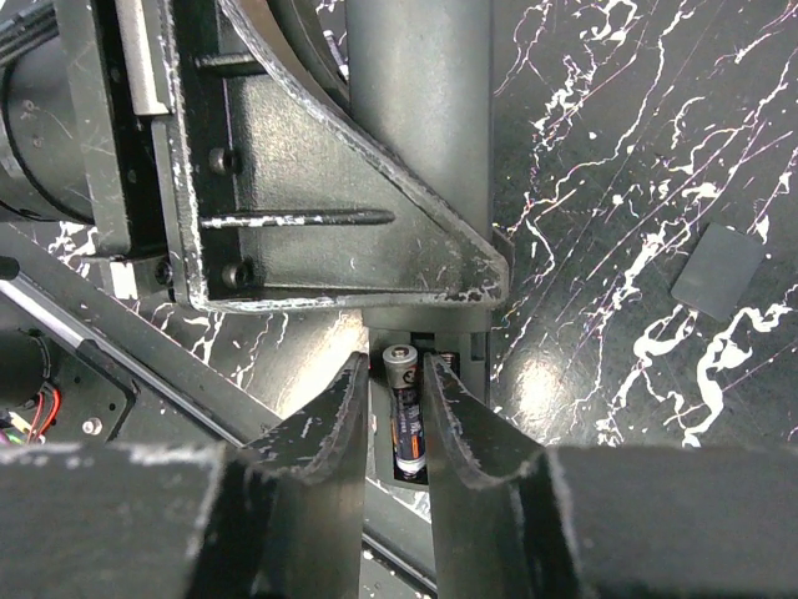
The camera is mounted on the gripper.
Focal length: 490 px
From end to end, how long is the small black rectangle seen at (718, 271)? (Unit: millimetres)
Roughly 56 millimetres.
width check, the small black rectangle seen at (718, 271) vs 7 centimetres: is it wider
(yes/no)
No
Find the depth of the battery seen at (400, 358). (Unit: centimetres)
That's 14.0 centimetres.
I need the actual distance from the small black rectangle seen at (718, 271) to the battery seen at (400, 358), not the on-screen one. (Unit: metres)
It comes to 0.268 metres.
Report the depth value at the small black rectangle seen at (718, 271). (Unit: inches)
Its depth is about 12.2 inches.
